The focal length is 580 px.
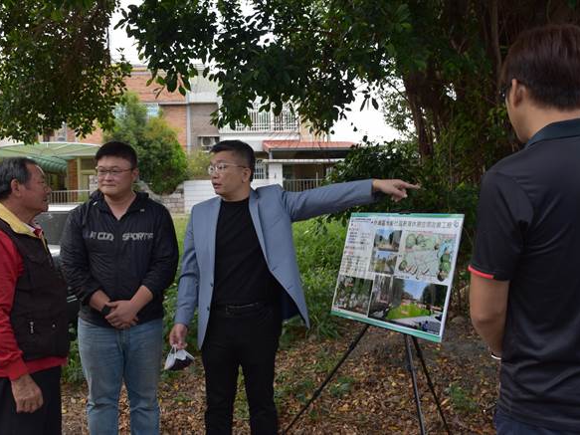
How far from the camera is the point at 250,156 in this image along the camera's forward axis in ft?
10.6

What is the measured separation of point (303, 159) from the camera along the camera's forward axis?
25.8 m

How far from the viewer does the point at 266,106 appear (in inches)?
168

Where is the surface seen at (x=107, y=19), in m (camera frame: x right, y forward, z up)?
(-2.20, 6.97, 2.39)

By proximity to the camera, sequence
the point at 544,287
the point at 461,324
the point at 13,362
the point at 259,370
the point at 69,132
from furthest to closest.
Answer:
the point at 69,132 → the point at 461,324 → the point at 259,370 → the point at 13,362 → the point at 544,287

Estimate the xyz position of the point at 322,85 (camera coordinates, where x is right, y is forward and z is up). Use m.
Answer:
(0.24, 4.25, 0.97)

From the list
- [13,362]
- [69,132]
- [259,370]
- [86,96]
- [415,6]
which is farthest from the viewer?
[69,132]

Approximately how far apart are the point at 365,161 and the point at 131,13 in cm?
218

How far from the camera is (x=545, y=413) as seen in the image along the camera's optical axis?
155cm

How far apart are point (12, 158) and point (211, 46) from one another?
1.92 meters

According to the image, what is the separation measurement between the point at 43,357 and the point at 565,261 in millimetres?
2235

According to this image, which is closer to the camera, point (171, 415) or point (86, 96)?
point (171, 415)

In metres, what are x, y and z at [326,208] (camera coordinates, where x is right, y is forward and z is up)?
(0.20, 3.10, 0.05)

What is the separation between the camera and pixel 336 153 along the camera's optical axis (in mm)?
6544

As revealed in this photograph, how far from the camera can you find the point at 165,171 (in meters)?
28.6

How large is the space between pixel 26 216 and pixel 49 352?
0.65 m

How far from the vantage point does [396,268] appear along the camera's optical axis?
3059mm

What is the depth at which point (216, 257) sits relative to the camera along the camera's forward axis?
3106 millimetres

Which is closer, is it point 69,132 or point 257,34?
point 257,34

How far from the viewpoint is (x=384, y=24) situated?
3.50m

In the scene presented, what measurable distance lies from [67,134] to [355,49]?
105 ft

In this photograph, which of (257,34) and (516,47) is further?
(257,34)

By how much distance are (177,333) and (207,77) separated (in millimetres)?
2540
